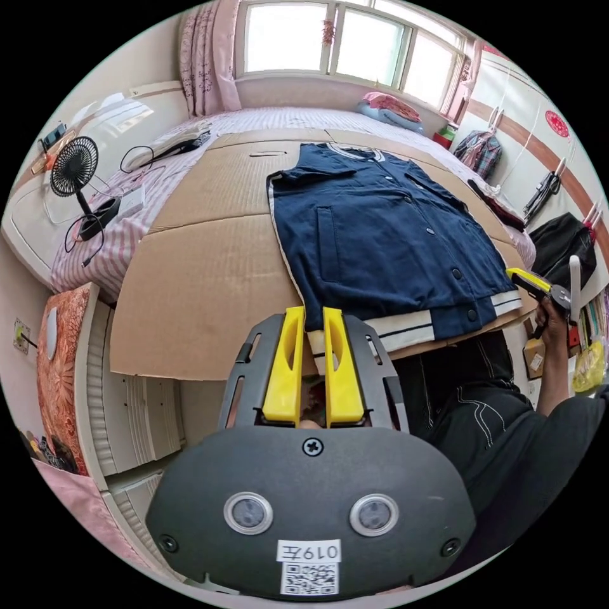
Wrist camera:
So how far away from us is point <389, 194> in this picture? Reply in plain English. Seen from the camera, point <389, 194> lies at a depth of 39.9 cm.
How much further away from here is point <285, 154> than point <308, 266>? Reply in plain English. In this image, point <285, 154> is behind point <308, 266> by roughly 23.9 cm.
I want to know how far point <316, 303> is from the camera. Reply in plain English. The estimated depth of point <316, 303> from the camera is 25.6 cm.
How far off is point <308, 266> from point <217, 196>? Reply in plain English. The actual distance between point <217, 196> and point <308, 266> is close to 33.8 cm.
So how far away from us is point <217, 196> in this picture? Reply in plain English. Looking through the camera, point <217, 196> is about 37.5 cm away.
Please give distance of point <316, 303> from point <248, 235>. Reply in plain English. The distance of point <316, 303> from point <248, 235> is about 19.3 cm.
